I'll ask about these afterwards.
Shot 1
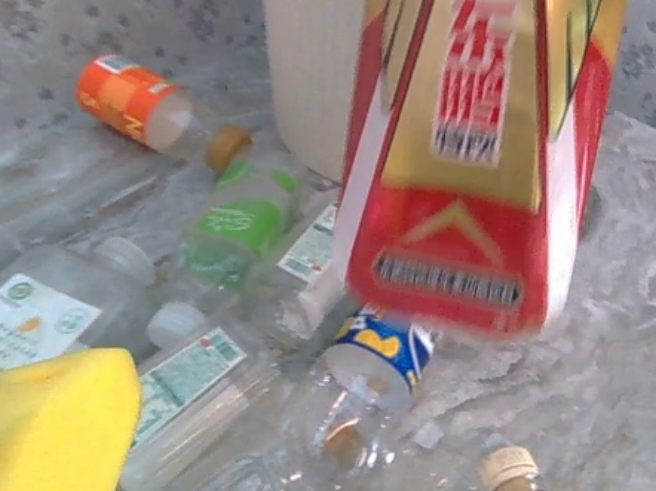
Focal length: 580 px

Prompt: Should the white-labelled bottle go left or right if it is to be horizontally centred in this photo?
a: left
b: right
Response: b

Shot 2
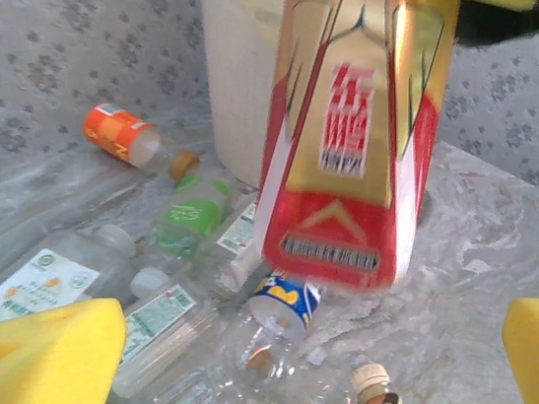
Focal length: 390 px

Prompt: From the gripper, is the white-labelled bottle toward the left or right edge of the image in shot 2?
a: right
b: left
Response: b

